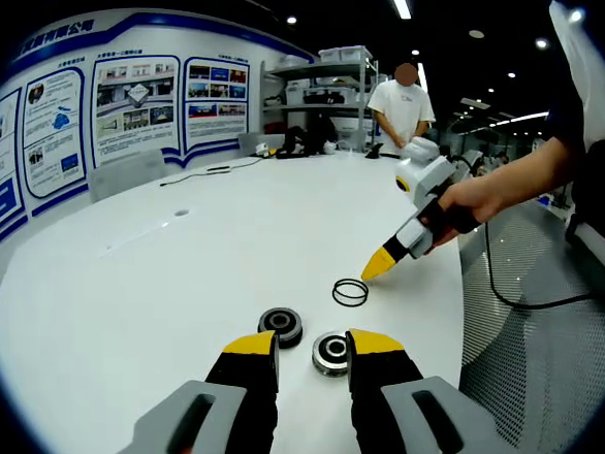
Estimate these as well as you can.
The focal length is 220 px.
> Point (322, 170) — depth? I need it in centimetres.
91.8 centimetres.
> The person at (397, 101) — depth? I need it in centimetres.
139.5 centimetres.
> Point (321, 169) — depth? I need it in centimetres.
93.6 centimetres.
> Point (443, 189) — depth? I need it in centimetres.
21.7 centimetres.
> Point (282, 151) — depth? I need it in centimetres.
136.6 centimetres.
